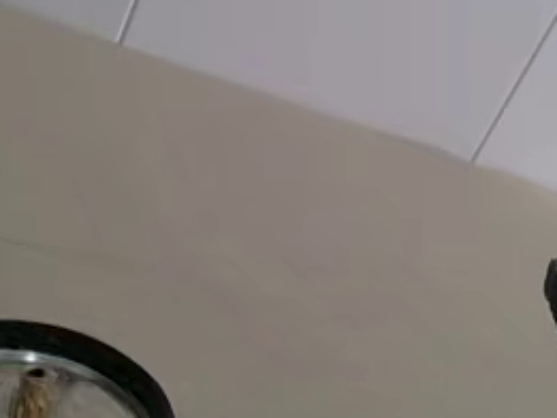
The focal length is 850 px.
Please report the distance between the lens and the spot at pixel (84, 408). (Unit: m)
0.268 metres
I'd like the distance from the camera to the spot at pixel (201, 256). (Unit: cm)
41.5 centimetres
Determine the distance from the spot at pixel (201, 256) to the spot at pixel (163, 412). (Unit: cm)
15.2 centimetres
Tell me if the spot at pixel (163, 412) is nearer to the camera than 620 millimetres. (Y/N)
Y
